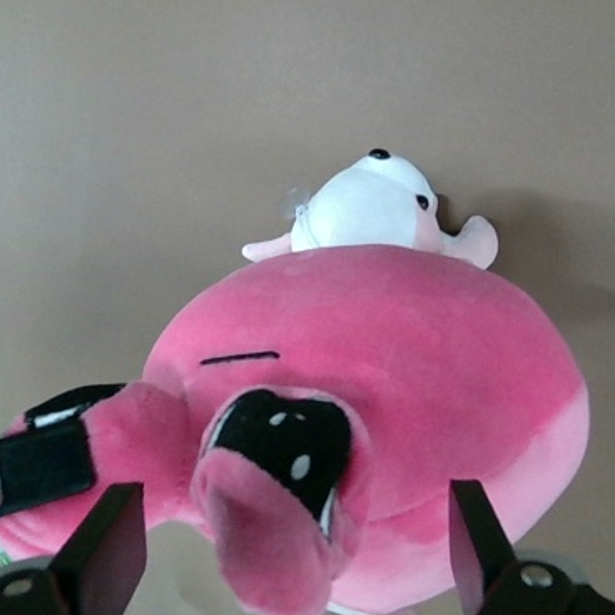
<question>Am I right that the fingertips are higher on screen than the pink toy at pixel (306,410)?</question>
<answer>No.</answer>
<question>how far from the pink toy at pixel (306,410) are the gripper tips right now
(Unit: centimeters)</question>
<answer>Roughly 2.9 centimeters.</answer>
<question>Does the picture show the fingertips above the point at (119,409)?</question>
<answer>No.</answer>
